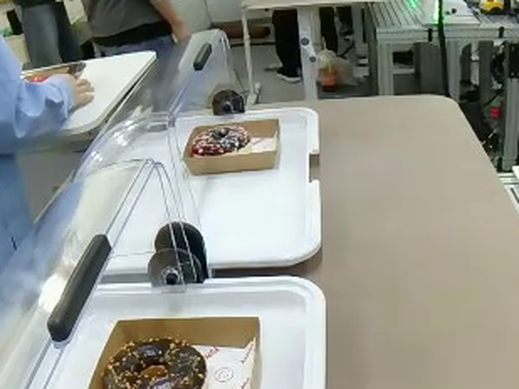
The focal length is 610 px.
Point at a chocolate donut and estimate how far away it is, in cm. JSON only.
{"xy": [153, 379], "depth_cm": 52.0}
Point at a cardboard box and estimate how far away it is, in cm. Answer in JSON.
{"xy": [229, 332], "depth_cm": 57.0}
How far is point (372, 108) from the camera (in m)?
1.05
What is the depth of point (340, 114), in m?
1.03
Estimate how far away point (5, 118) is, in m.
0.85
